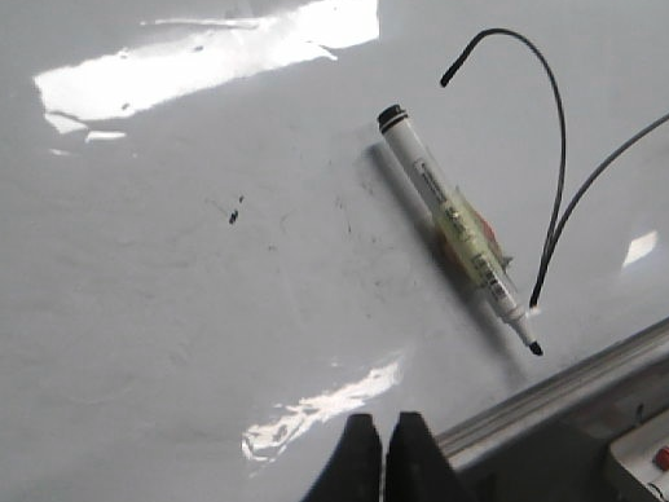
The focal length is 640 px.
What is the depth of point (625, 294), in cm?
35.3
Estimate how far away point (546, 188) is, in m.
0.35
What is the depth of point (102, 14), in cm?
27.9
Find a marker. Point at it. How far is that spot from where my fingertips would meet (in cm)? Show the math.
Where the fingertips would meet: at (381, 459), depth ≈ 11.6 cm
Marker: at (482, 259), depth ≈ 29.8 cm
Forward = object depth - fingertip depth = 29.8 - 11.6 = 18.2 cm
Right of the fingertips ≈ 4.6 cm
Down from the fingertips ≈ -4.2 cm
Straight-line distance = sqrt(forward^2 + right^2 + down^2) = sqrt(18.2^2 + 4.6^2 + (-4.2)^2) = 19.2 cm
